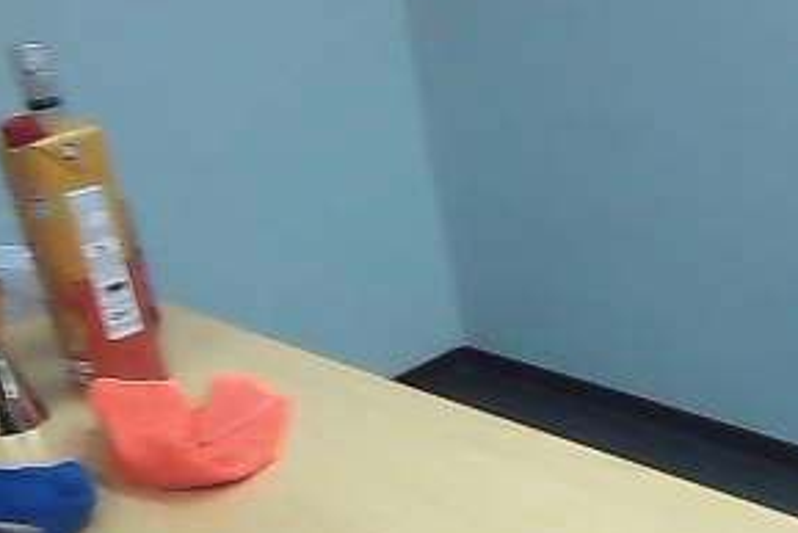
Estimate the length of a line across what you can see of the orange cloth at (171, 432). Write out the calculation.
True size ≈ 13.4 cm
Edges: (107, 434), (286, 430)
Size in pixels = √((286 - 107)² + (434 - 430)²) = 179 px
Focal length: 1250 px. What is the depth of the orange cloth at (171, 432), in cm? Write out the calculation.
Depth = focal length × true size / size in pixels = 1250 × 13.4 / 179 = 93.6 cm
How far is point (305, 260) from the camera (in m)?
2.60
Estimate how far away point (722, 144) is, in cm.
219.1
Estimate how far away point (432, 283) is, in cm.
288.8
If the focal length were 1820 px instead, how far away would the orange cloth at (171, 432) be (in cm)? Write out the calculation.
Depth = focal length × true size / size in pixels = 1820 × 13.4 / 179 = 136.2 cm
